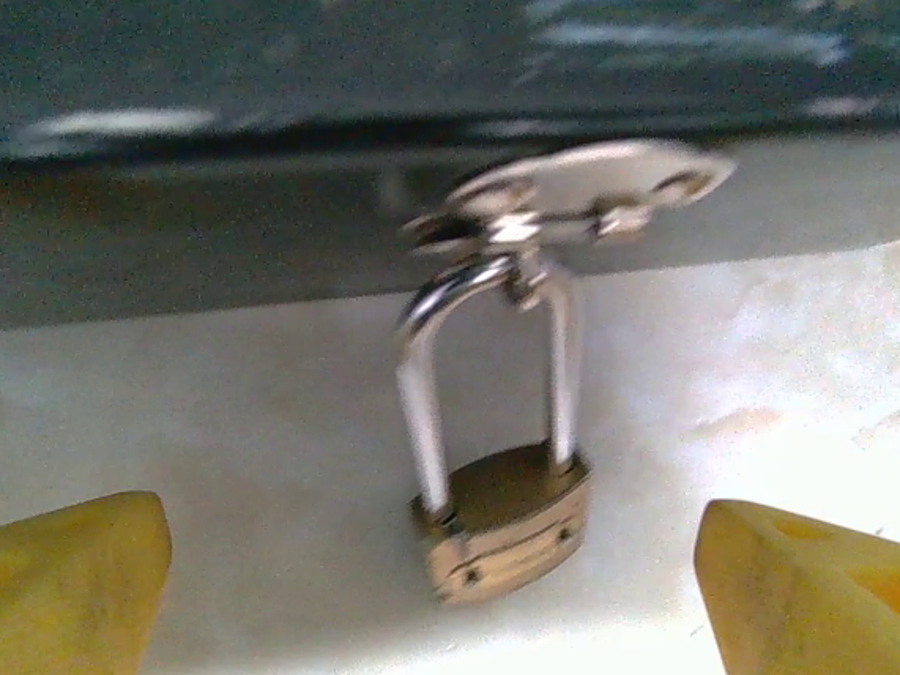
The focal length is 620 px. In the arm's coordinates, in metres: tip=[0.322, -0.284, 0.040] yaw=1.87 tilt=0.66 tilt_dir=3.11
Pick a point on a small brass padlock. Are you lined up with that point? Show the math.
Small brass padlock: pixel (498, 521)
Spot straight below the gripper: (429, 525)
Error right in the picture ~ 0.010 m
Error up in the picture ~ 0.001 m
Picture right, in the arm's axes = (cos(yaw), sin(yaw)) = (cos(1.87), sin(1.87)) = (-0.295, 0.956)
Picture up, in the arm's axes = (-sin(yaw), cos(yaw)) = (-0.956, -0.295)
Move = error right * picture right + error up * picture up = 0.010 * (-0.295, 0.956) + 0.001 * (-0.956, -0.295) = (-0.004, 0.009) m
New position = tip + move = (0.322, -0.284) + (-0.004, 0.009) = (0.318, -0.275) m
Distance to move = sqrt((-0.004)**2 + 0.009**2) = 0.010 m
Lined up (within 0.02 m)? 0.010 < 0.02, so yes
